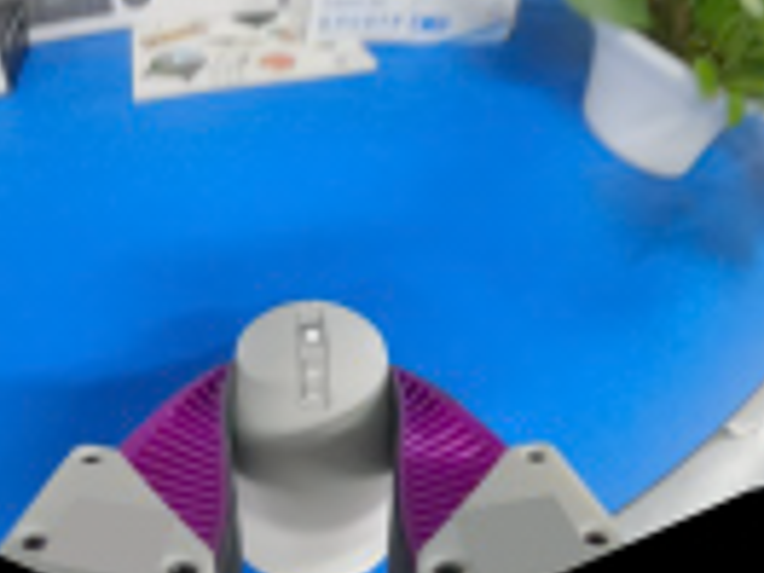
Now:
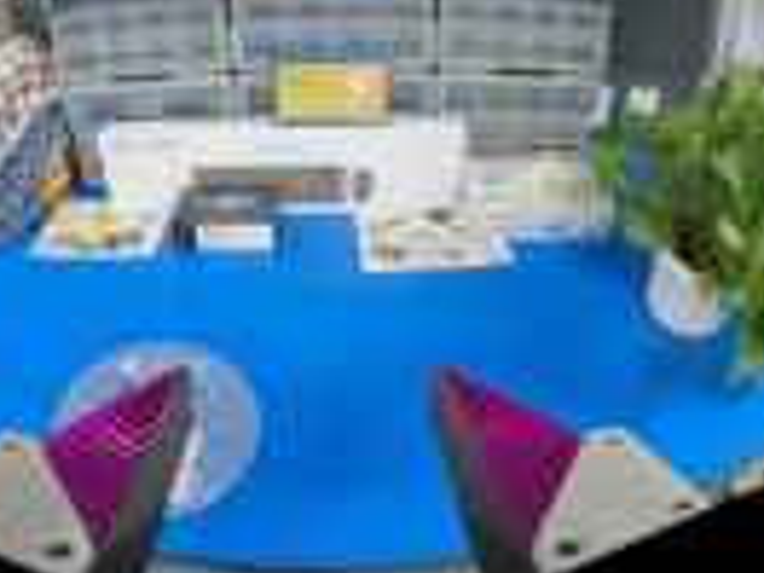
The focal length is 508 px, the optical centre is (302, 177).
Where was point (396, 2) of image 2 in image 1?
out of view
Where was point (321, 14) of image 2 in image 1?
out of view
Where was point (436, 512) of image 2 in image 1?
hidden
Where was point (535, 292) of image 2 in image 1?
[414, 108]
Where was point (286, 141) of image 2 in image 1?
out of view
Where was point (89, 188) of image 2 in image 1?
out of view
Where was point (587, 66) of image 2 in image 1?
out of view
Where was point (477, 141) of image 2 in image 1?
out of view
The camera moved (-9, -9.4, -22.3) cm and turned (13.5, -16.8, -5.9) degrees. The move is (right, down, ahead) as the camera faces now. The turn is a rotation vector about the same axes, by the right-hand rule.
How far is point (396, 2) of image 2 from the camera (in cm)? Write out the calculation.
In image 1: out of view, so can't triangulate
Depth by eye ~ 65.4 cm
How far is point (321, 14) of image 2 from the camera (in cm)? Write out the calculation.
In image 1: out of view, so can't triangulate
Depth by eye ~ 67.1 cm
